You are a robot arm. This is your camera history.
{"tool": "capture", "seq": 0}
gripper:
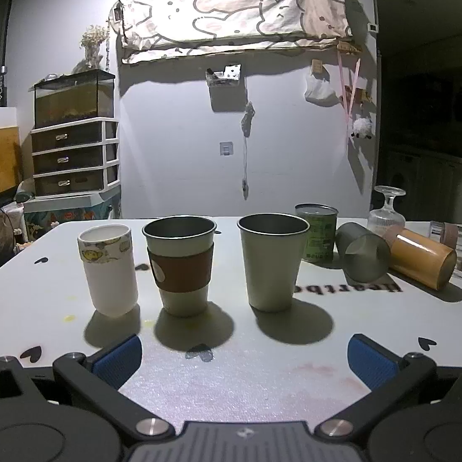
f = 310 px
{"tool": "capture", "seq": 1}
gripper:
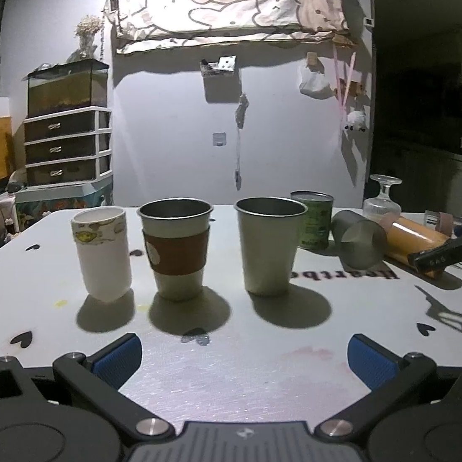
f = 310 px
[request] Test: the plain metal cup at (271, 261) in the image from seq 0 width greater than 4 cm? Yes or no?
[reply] yes
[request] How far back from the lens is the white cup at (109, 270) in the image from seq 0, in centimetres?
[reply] 32.5 cm
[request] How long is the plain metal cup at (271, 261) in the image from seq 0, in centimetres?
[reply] 12.4 cm
